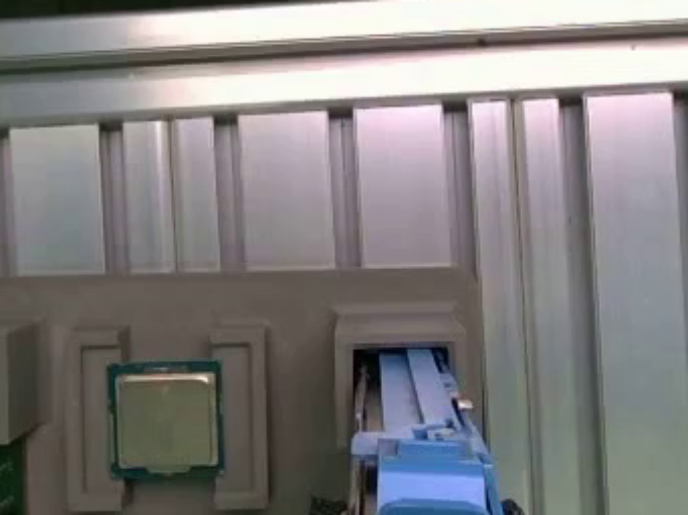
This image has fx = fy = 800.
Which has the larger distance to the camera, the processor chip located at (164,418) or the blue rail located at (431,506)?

processor chip

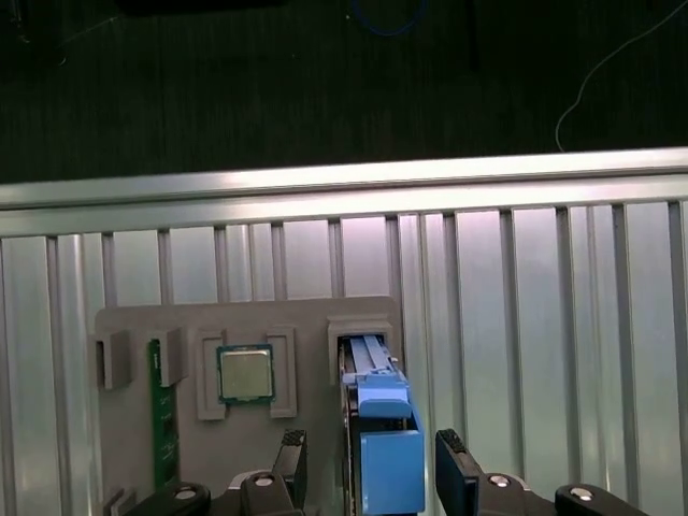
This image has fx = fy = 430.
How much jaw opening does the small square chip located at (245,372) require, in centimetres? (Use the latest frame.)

3.5

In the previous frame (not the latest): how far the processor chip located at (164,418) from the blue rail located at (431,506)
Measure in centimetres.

15.6

